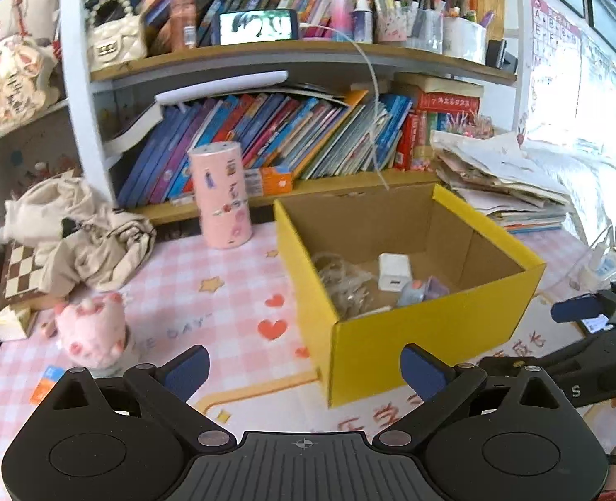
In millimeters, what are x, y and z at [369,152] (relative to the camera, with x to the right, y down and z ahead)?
(138, -220, 662)

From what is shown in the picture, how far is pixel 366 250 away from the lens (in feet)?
1.45

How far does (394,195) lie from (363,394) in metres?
0.26

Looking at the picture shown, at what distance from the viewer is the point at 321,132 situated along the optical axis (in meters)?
0.60

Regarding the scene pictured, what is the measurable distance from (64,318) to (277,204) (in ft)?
0.87

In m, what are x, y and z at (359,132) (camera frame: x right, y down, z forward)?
(0.110, -0.253, 0.626)

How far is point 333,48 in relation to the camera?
46.2 cm

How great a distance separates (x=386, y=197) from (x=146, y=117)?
1.374 feet

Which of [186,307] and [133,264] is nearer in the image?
[186,307]

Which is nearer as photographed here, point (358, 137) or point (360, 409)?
point (360, 409)

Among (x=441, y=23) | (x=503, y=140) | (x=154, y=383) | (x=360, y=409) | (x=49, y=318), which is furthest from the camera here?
(x=503, y=140)

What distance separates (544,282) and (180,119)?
27.81 inches

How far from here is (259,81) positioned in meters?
0.44

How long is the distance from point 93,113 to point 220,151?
0.24m

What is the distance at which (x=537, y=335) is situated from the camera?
0.32m

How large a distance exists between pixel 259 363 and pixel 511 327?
28.8 cm

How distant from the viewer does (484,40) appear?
492 mm

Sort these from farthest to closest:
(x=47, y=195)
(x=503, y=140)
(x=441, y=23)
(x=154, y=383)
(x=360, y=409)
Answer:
(x=503, y=140), (x=441, y=23), (x=47, y=195), (x=360, y=409), (x=154, y=383)

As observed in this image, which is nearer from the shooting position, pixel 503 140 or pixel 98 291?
pixel 98 291

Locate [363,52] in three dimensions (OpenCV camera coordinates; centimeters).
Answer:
(10.1, -36.3, 47.4)

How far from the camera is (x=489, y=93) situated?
0.65 meters

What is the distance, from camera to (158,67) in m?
0.43

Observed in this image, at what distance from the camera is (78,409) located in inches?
2.18
